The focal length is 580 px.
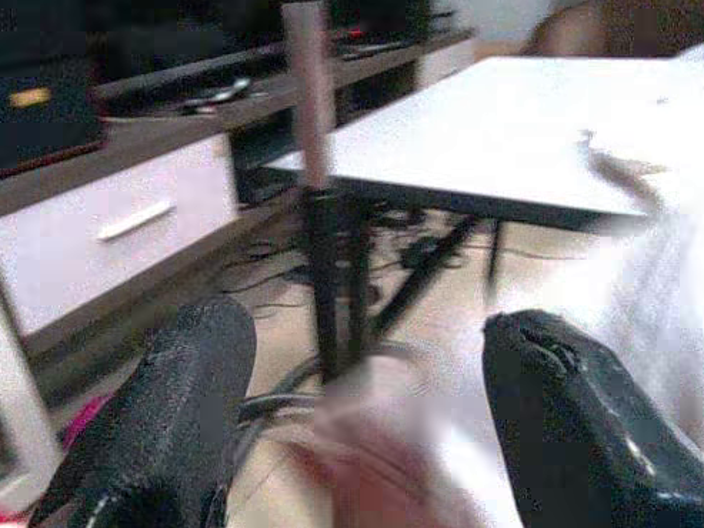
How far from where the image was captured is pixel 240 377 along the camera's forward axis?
89mm

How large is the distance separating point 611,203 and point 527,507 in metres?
0.390

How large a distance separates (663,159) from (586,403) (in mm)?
439

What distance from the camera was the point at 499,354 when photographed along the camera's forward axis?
0.088 metres

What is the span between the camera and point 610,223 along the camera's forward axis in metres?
0.415

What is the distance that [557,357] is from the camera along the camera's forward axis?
0.077 meters

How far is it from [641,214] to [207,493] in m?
0.404

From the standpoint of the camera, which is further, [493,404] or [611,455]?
[493,404]

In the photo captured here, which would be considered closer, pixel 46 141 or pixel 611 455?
pixel 611 455

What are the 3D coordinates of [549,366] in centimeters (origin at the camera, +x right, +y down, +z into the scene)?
(2.6, 1.4, 7.7)

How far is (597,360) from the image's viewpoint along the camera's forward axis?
7.7cm

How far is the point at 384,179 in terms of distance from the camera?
1.633ft

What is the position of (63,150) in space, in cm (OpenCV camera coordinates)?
(-47.2, -18.5, 92.1)

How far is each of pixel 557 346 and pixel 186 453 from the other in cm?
5.0

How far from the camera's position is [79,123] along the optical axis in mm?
942

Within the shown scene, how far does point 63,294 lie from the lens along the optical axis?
0.905m

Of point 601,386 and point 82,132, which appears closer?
point 601,386
